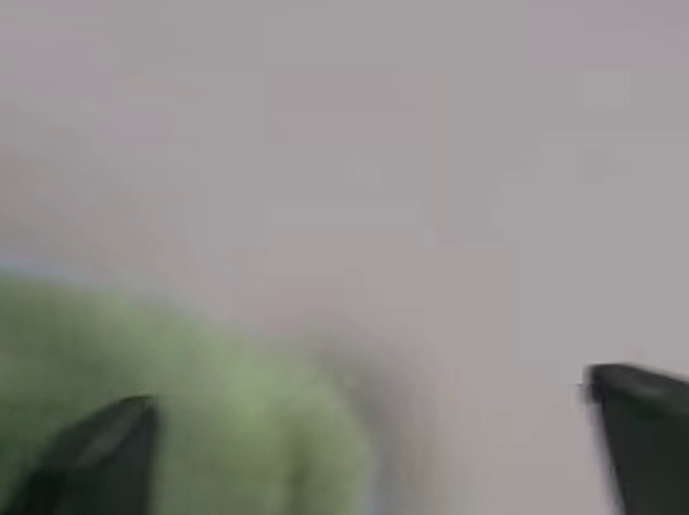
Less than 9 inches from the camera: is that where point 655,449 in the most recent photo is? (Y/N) Y
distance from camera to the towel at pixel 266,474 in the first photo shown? Roughly 6.4 inches
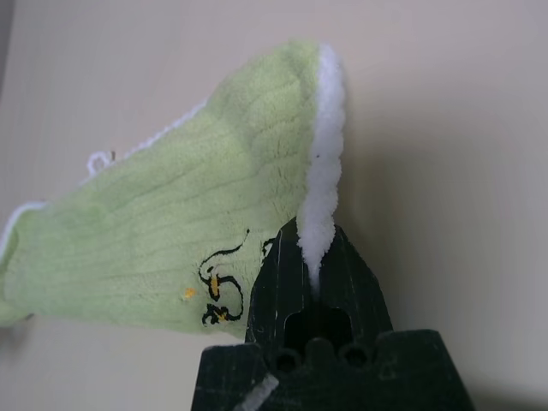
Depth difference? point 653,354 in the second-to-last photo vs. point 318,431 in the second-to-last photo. Roughly 1.1 inches
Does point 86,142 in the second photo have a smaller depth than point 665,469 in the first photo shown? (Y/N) N
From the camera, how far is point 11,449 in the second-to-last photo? Roughly 6.0 inches
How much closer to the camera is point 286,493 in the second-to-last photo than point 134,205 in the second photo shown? 1.4 inches
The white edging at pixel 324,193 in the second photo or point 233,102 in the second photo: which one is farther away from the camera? Point 233,102 in the second photo
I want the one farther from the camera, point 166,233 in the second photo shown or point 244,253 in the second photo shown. Point 166,233 in the second photo shown
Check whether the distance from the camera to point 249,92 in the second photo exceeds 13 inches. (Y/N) N
